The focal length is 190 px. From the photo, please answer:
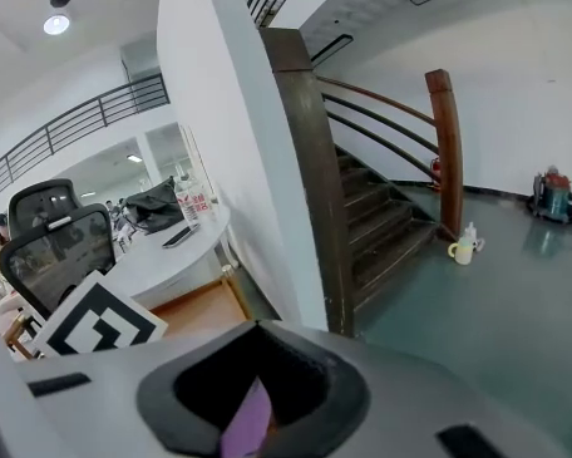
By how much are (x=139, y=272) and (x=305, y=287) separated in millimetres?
484

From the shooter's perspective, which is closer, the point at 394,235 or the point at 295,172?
the point at 295,172

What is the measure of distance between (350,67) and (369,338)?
3112 mm

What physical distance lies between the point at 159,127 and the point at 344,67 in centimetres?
350.2

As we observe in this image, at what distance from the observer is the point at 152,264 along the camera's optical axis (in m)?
0.440

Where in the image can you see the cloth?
(247, 419)

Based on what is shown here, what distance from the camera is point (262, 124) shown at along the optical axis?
1.358 ft

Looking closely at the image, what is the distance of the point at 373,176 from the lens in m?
1.606

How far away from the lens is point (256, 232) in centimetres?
73.5

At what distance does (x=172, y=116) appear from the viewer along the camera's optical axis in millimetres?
3105

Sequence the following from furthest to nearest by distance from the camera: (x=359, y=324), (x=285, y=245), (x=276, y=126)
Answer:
(x=359, y=324) → (x=285, y=245) → (x=276, y=126)

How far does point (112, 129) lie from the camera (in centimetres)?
256.4

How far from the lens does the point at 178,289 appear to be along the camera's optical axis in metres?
0.417

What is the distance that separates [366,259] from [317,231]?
2.481ft

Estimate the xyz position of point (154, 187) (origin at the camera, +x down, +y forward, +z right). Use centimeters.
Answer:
(-23.6, 88.4, -71.9)

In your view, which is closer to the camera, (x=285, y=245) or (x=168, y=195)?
(x=285, y=245)

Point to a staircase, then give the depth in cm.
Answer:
(384,200), 152.1 cm

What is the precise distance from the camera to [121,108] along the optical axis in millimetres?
2579

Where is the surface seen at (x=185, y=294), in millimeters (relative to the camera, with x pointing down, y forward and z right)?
(161, 404, -242)
